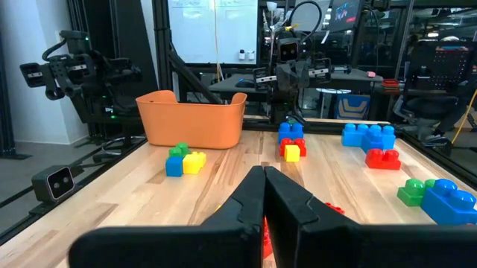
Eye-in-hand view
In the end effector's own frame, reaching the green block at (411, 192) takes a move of 27.2cm to the right, 17.7cm down and 24.7cm forward.
